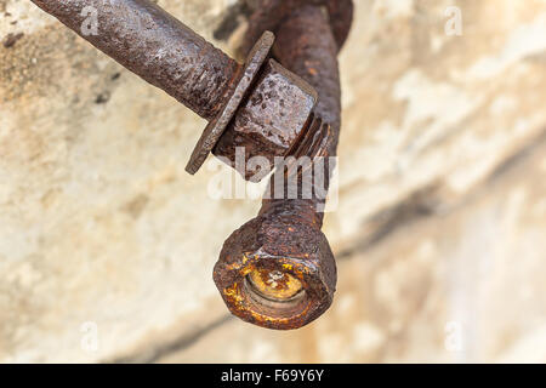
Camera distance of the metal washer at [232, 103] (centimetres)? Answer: 26.5 centimetres
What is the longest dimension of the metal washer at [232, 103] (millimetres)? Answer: 49 millimetres
